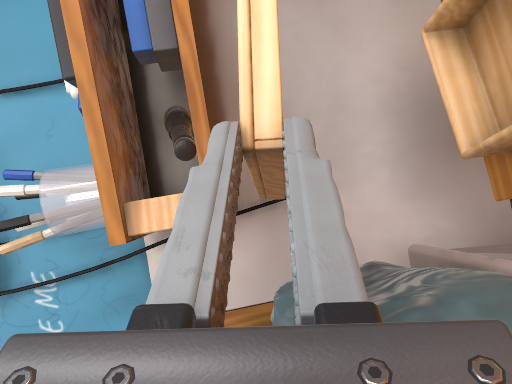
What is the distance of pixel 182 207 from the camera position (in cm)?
11.1

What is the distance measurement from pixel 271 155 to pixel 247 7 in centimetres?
6.7

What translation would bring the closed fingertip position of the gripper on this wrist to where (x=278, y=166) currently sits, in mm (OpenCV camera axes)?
(8, 11, 18)

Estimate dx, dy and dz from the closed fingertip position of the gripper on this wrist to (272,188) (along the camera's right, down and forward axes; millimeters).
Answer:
(7, 21, 64)

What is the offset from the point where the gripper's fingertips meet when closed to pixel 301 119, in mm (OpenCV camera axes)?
(15, -6, -10)

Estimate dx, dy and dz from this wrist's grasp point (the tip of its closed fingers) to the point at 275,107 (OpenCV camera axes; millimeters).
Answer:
(5, -12, -5)

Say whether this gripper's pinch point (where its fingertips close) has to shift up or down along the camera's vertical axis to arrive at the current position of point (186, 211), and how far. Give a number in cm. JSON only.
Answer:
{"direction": "down", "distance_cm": 2.9}

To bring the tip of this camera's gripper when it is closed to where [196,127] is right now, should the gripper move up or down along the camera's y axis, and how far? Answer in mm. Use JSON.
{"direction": "up", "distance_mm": 40}

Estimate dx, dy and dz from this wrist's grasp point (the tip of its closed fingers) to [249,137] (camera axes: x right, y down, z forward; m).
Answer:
(-0.005, 0.001, -0.006)

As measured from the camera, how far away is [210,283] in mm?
87

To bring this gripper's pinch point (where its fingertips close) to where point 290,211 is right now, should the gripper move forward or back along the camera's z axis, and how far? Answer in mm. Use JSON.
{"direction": "back", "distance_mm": 54}

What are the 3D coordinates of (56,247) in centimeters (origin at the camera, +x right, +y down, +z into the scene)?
(-31.0, 8.6, 60.9)

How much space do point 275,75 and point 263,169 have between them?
4.5 centimetres

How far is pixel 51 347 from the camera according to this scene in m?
0.06

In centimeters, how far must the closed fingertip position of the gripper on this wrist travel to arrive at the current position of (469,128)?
24.1

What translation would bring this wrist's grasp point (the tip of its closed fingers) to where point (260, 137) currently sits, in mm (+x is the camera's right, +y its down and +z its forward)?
(-1, 1, -7)

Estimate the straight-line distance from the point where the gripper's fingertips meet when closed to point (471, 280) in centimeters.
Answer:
17.3

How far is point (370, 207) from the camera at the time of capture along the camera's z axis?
0.66 meters

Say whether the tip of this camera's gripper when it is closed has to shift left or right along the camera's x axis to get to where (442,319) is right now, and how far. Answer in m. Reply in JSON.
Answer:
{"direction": "right", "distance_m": 0.098}
